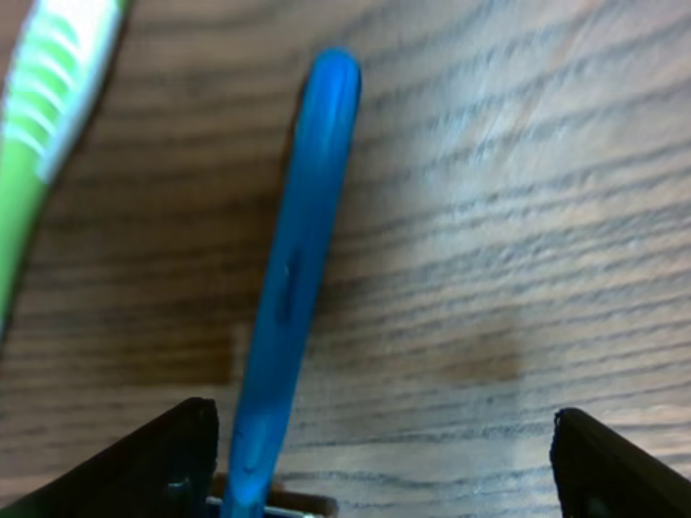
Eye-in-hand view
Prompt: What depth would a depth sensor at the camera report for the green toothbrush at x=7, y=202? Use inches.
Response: 3.9 in

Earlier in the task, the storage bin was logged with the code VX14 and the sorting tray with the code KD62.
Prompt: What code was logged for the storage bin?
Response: VX14

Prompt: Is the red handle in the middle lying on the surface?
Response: The handle is blue, not red, and it's lying there.

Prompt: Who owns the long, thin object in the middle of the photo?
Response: The photo doesn't show who owns it, so I can't tell.

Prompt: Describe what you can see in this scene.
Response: A long blue handle lies on a brown surface with wood grain. Part of a green and white handle shows at the upper left, and two black gripper fingers reach in from the bottom edge.

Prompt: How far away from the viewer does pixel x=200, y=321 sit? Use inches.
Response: 4.4 in

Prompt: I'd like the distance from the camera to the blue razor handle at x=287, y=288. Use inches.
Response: 3.7 in

